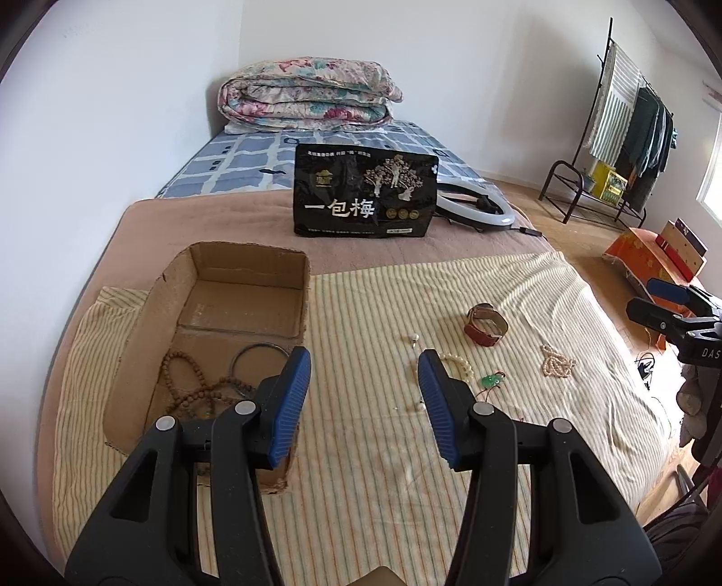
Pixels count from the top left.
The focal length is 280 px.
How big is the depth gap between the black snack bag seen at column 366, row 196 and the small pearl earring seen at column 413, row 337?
10.5 centimeters
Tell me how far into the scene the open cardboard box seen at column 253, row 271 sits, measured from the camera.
33.3 centimeters
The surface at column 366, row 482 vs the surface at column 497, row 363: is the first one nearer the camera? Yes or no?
yes
